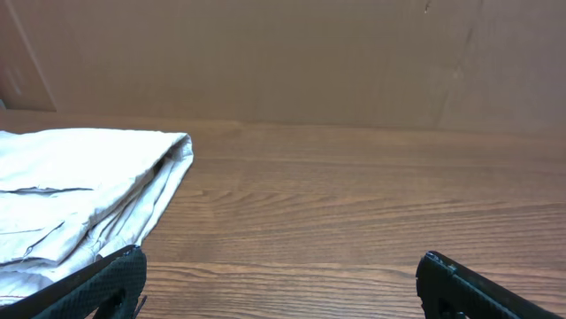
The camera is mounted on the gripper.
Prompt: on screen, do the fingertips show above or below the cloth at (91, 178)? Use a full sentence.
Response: The fingertips appear below the cloth at (91, 178) in the shot.

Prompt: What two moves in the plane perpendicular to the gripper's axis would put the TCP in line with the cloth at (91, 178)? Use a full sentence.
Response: Aligning the claw with the cloth at (91, 178) in the gripper's own frame takes 0.224 m left and 0.093 m down.

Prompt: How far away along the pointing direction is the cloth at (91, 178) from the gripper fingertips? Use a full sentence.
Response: The approach depth from the fingertips to the cloth at (91, 178) is about 0.217 m.

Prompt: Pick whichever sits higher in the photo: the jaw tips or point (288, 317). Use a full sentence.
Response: In the photo, the jaw tips appear higher than point (288, 317).

